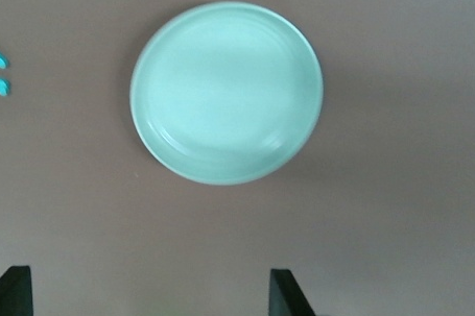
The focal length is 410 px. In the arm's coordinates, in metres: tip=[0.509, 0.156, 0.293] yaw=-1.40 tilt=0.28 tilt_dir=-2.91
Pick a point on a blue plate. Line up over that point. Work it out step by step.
Blue plate: at (226, 90)
Where the gripper would land: (162, 82)
Offset right in the image ≈ 0.067 m
Offset up in the image ≈ -0.011 m
Image right, in the arm's axes = (cos(yaw), sin(yaw)) = (cos(-1.40), sin(-1.40)) = (0.170, -0.985)
Image up, in the arm's axes = (-sin(yaw), cos(yaw)) = (0.985, 0.170)
Move = offset right * image right + offset up * image up = 0.067 * (0.170, -0.985) + (-0.011) * (0.985, 0.170) = (0.001, -0.068) m
Target = tip + move = (0.509, 0.156) + (0.001, -0.068) = (0.510, 0.088) m
Length of the move = sqrt(0.001^2 + (-0.068)^2) = 0.068 m
Lined up before the move (within 0.02 m)? 0.068 >= 0.02, so no
